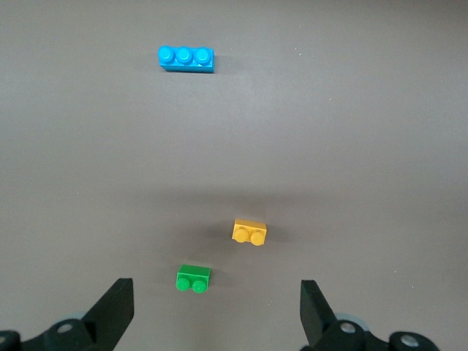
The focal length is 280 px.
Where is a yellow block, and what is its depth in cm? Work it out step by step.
Location: (247, 230)
Edge pixels: (233, 229), (265, 235)
Size in pixels = √((265 − 233)² + (235 − 229)²) = 33 px
Actual size ≈ 6.1 cm
Distance = focal length × actual size / size in pixels = 280 × 6.1 / 33 = 51.8 cm
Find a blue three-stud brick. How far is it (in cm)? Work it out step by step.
Location: (184, 58)
Edge pixels: (158, 57), (214, 60)
Size in pixels = √((214 − 158)² + (60 − 57)²) = 56 px
Actual size ≈ 9.5 cm
Distance = focal length × actual size / size in pixels = 280 × 9.5 / 56 = 47.5 cm
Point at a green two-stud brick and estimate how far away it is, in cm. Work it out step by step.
Location: (194, 277)
Edge pixels: (177, 276), (208, 281)
Size in pixels = √((208 − 177)² + (281 − 276)²) = 31 px
Actual size ≈ 6.2 cm
Distance = focal length × actual size / size in pixels = 280 × 6.2 / 31 = 56.0 cm
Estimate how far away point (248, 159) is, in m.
0.557
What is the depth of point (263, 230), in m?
0.543
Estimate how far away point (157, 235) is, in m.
0.583
